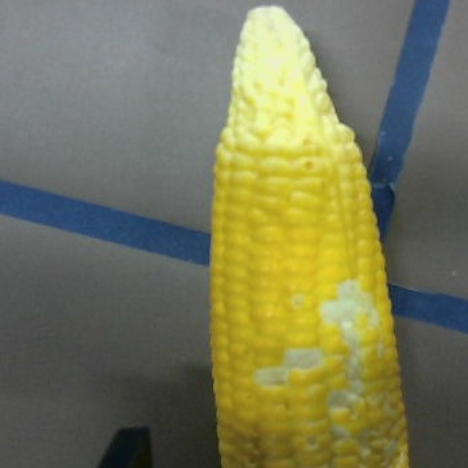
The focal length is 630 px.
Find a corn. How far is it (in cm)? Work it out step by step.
Position in the image: (312, 418)
Opposite edges: (211, 281), (383, 267)
Span in the image = sqrt((383 - 211)^2 + (281 - 267)^2) = 173 px
True span: about 4.3 cm
Depth = focal length * true span / span in the image = 630 * 4.3 / 173 = 15.7 cm
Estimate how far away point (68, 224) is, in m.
0.186
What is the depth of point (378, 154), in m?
0.183
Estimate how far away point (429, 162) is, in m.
0.183
